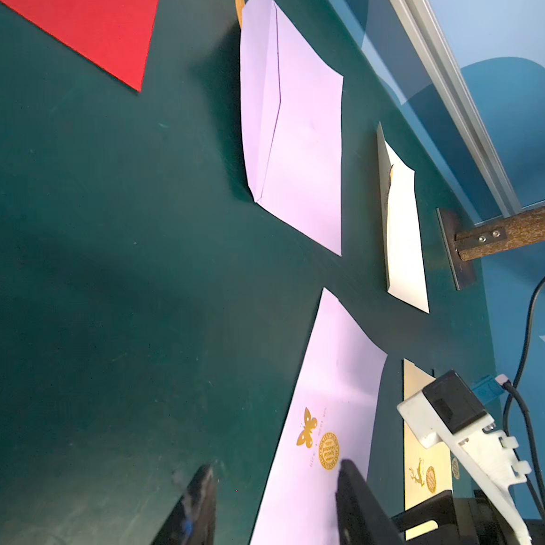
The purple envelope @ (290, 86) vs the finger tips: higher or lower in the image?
higher
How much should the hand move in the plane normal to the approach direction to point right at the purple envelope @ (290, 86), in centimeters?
1.3 cm right, 11.3 cm up
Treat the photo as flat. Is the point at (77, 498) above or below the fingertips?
below
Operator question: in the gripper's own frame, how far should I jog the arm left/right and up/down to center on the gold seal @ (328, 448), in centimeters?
3.9 cm right, 11.9 cm down
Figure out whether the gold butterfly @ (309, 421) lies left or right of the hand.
right
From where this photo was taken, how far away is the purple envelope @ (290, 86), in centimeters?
28.8 cm
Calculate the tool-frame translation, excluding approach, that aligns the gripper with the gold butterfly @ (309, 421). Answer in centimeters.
2.4 cm right, 9.5 cm down
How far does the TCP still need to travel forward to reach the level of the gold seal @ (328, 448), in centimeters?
9.9 cm
